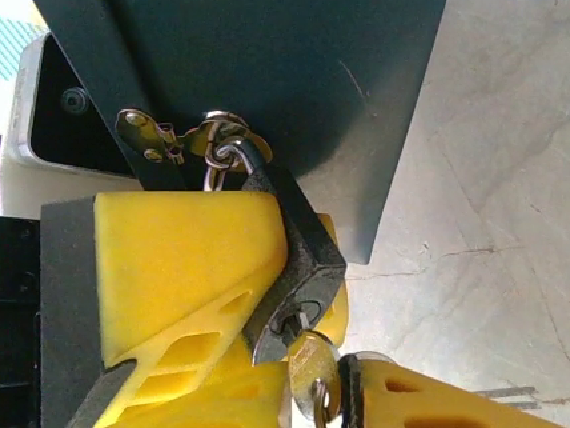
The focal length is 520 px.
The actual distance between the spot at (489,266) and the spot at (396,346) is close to 6 centimeters.
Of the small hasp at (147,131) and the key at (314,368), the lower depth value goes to the key.
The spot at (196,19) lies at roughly 10 centimeters from the camera.
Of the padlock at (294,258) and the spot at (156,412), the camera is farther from the padlock at (294,258).
